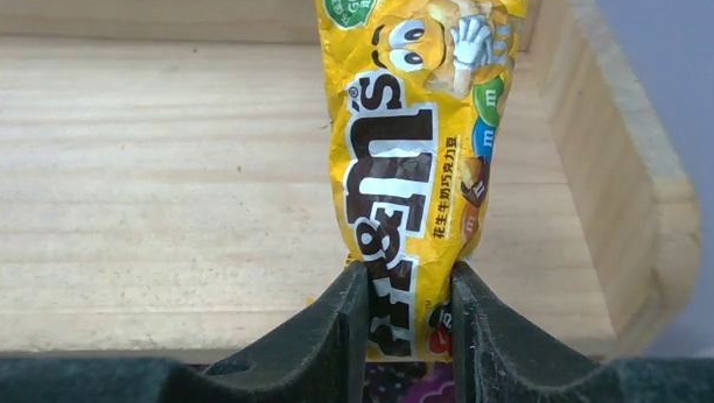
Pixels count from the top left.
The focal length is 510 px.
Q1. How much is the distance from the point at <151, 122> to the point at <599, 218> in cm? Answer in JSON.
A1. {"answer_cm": 20.8}

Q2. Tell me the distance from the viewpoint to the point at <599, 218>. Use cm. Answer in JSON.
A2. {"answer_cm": 18.9}

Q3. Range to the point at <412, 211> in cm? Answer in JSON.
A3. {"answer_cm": 13.0}

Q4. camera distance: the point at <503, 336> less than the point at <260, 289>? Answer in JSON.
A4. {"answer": true}

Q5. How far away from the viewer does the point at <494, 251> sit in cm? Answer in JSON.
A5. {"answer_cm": 20.0}

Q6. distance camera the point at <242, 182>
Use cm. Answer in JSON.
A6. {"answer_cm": 22.8}

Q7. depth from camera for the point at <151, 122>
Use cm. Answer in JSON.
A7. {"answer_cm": 25.5}

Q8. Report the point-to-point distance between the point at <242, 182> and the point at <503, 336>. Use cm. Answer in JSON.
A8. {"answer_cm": 16.4}

